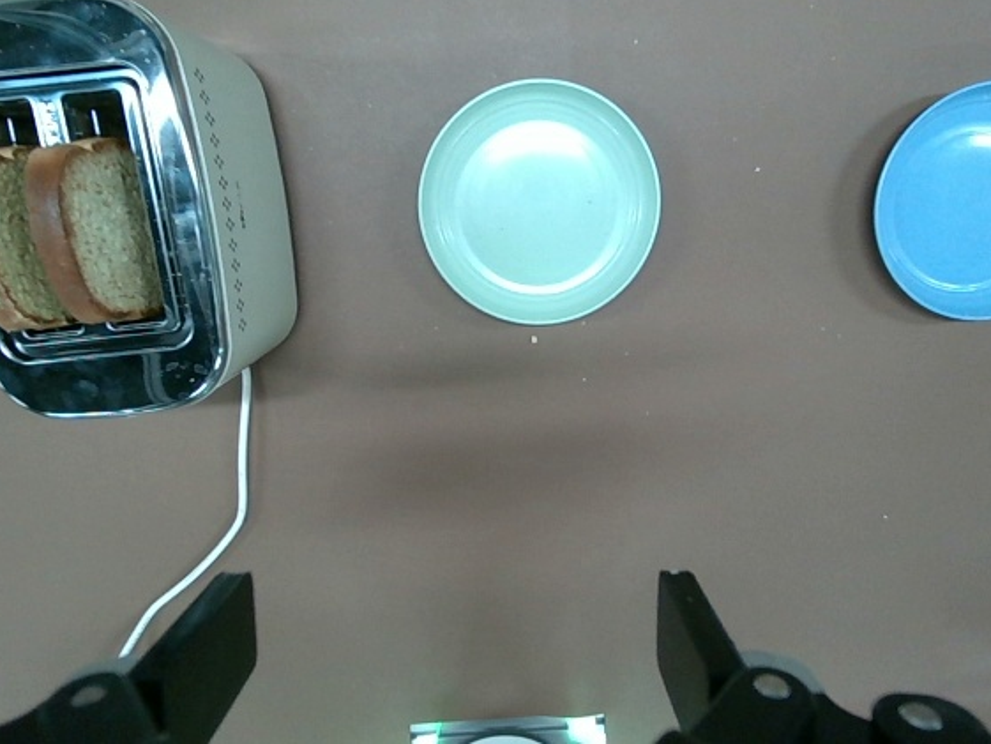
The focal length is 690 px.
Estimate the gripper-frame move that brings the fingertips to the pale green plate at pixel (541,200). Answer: right 4.3 cm, up 13.2 cm, forward 42.6 cm
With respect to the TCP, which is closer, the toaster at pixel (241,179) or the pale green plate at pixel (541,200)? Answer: the toaster
